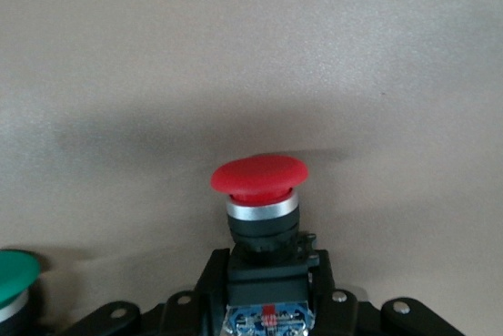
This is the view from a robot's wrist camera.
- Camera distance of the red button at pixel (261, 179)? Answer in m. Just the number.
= 0.136
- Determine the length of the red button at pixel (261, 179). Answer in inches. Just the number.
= 1.5
